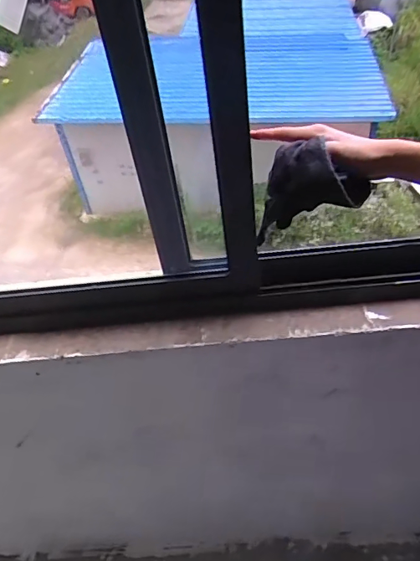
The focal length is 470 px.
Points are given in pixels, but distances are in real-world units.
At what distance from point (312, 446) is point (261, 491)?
10.01 inches

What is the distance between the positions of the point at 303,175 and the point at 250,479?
0.83m

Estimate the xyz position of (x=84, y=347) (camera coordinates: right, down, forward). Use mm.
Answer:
(-212, 114, 798)

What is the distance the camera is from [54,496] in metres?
1.18

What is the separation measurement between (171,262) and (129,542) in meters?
1.11

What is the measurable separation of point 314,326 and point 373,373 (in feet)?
0.57

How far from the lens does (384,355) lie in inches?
32.16

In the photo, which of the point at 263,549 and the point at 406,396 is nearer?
the point at 406,396

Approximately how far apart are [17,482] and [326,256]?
35.42 inches

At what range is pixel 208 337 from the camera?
0.78 m

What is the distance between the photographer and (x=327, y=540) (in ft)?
4.58

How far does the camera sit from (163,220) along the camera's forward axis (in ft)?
2.41

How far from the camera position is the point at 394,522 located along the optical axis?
1352mm

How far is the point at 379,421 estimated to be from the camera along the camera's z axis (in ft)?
3.09

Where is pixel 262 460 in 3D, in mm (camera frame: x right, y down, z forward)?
(118, 406, 1059)

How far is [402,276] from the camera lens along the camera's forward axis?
31.02 inches

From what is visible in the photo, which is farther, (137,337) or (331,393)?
(331,393)

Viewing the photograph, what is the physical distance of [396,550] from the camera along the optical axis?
1368mm

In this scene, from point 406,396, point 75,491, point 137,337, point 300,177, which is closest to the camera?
point 300,177

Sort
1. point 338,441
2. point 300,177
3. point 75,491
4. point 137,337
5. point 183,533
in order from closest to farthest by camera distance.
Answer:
point 300,177
point 137,337
point 338,441
point 75,491
point 183,533

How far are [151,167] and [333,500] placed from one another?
1.02 metres

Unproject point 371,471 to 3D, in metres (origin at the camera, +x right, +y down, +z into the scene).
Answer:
(0.379, 0.449, 1.096)

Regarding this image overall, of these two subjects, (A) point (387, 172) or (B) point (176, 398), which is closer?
(A) point (387, 172)
